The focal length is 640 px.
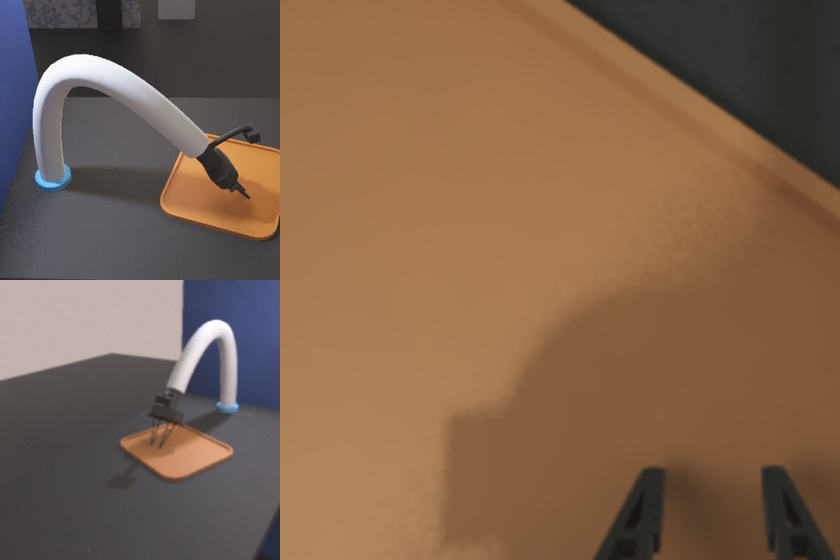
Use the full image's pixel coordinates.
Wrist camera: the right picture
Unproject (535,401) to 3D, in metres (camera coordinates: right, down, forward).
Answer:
(-0.006, 0.030, 0.162)

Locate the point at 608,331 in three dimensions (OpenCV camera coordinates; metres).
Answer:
(0.013, 0.013, 0.166)

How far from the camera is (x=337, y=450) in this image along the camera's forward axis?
161mm

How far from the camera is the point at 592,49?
180 millimetres

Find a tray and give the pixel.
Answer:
[451,401]

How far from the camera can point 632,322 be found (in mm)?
166

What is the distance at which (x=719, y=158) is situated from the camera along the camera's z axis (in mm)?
178

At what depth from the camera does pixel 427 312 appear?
170 millimetres

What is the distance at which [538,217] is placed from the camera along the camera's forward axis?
0.176 m

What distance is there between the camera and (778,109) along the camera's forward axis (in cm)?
18.5

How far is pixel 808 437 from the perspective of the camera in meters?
0.154
